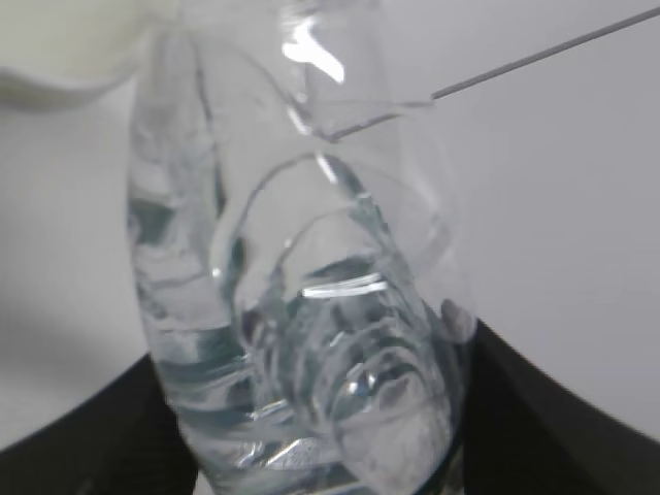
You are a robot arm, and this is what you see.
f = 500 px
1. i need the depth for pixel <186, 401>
0.100 meters
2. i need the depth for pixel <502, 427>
0.083 meters
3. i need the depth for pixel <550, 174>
0.353 meters
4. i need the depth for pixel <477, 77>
0.399 meters
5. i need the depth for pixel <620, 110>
0.359 meters
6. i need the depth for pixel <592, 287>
0.319 meters
